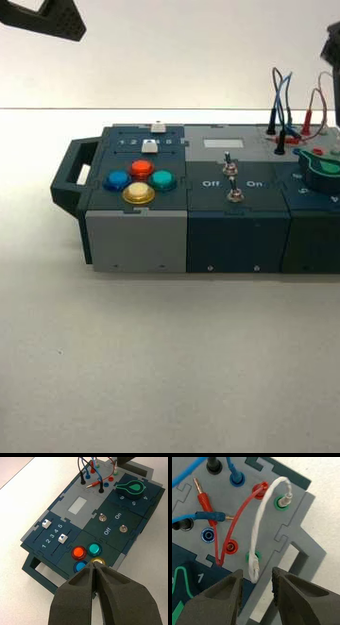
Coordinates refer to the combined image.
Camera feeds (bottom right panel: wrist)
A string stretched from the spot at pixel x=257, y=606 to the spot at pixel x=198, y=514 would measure 18.4 cm.
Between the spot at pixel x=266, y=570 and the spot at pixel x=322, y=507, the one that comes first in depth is the spot at pixel x=266, y=570.
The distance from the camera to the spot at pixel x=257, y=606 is 28.2 cm.
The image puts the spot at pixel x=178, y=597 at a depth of 16.0 cm.
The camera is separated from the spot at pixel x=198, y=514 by 14.7 cm.
